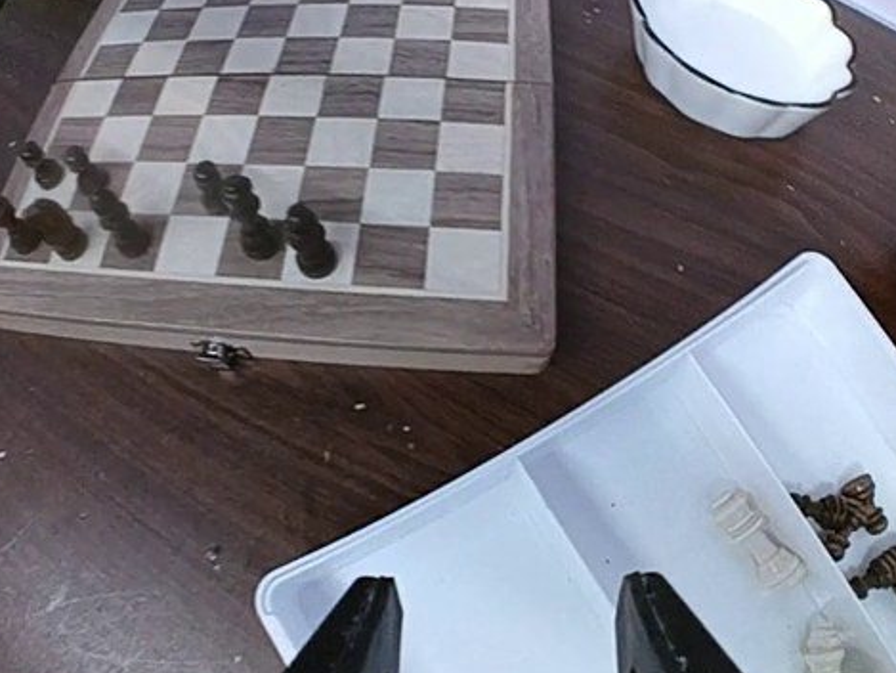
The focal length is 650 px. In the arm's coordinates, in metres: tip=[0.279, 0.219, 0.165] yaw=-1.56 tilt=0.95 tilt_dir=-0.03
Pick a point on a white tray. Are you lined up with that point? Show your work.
White tray: at (791, 394)
Spot straight below the gripper: (487, 608)
Error right in the image ≈ 0.139 m
Error up in the image ≈ 0.086 m
Image right, in the arm's axes = (cos(yaw), sin(yaw)) = (cos(-1.56), sin(-1.56)) = (0.011, -1.000)
Image up, in the arm's axes = (-sin(yaw), cos(yaw)) = (1.000, 0.011)
Move = error right * image right + error up * image up = 0.139 * (0.011, -1.000) + 0.086 * (1.000, 0.011) = (0.088, -0.138) m
New position = tip + move = (0.279, 0.219) + (0.088, -0.138) = (0.367, 0.081) m
Distance to move = sqrt(0.088^2 + (-0.138)^2) = 0.164 m
Lined up (within 0.02 m)? 0.164 >= 0.02, so no
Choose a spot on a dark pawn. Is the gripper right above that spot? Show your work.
Dark pawn: at (304, 232)
Spot straight below the gripper: (487, 608)
Error right in the image ≈ -0.071 m
Error up in the image ≈ 0.133 m
Image right, in the arm's axes = (cos(yaw), sin(yaw)) = (cos(-1.56), sin(-1.56)) = (0.011, -1.000)
Image up, in the arm's axes = (-sin(yaw), cos(yaw)) = (1.000, 0.011)
Move = error right * image right + error up * image up = -0.071 * (0.011, -1.000) + 0.133 * (1.000, 0.011) = (0.132, 0.072) m
New position = tip + move = (0.279, 0.219) + (0.132, 0.072) = (0.411, 0.291) m
Distance to move = sqrt(0.132^2 + 0.072^2) = 0.150 m
Lined up (within 0.02 m)? 0.150 >= 0.02, so no
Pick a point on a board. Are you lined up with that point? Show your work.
Board: at (360, 69)
Spot straight below the gripper: (487, 608)
Error right in the image ≈ -0.066 m
Error up in the image ≈ 0.249 m
Image right, in the arm's axes = (cos(yaw), sin(yaw)) = (cos(-1.56), sin(-1.56)) = (0.011, -1.000)
Image up, in the arm's axes = (-sin(yaw), cos(yaw)) = (1.000, 0.011)
Move = error right * image right + error up * image up = -0.066 * (0.011, -1.000) + 0.249 * (1.000, 0.011) = (0.248, 0.069) m
New position = tip + move = (0.279, 0.219) + (0.248, 0.069) = (0.527, 0.288) m
Distance to move = sqrt(0.248^2 + 0.069^2) = 0.257 m
Lined up (within 0.02 m)? 0.257 >= 0.02, so no
